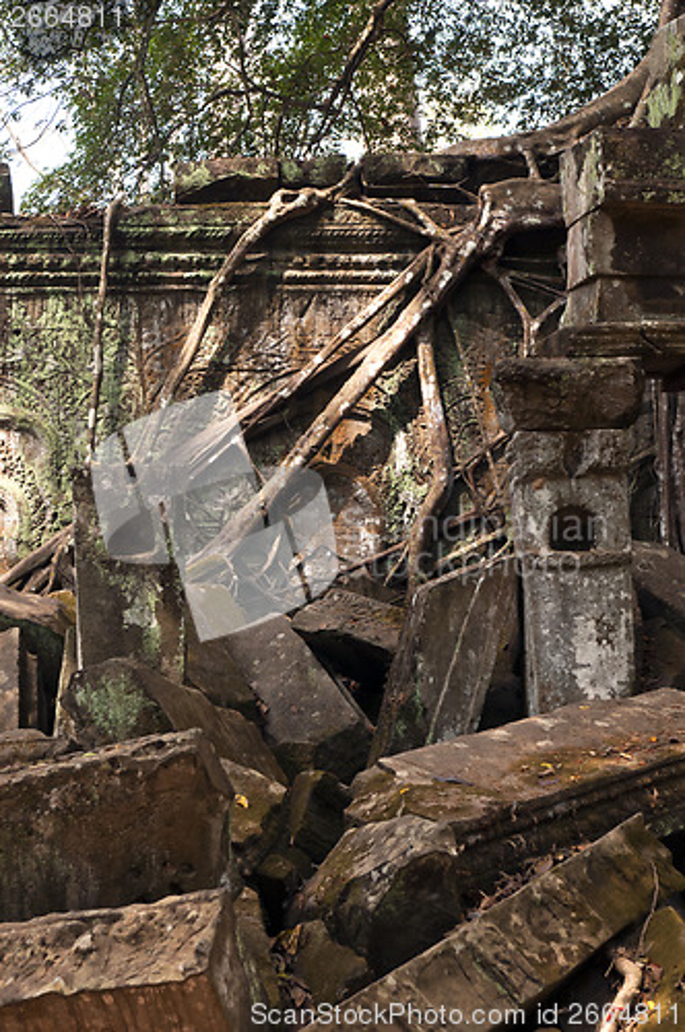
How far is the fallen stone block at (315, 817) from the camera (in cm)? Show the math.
Opposite edges: (330, 773), (311, 863)
Actual size ≈ 30.9 cm
Apparent size = √((330 − 311)² + (863 − 773)²) = 92 px
Focal length ≈ 920 px
Distance from the camera = focal length × actual size ÷ apparent size = 920 × 30.9 ÷ 92 = 309.0 cm
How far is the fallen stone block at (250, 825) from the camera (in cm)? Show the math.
Opposite edges: (234, 763), (247, 876)
Actual size ≈ 37.6 cm
Apparent size = √((247 − 234)² + (876 − 763)²) = 114 px
Distance from the camera = focal length × actual size ÷ apparent size = 920 × 37.6 ÷ 114 = 303.4 cm
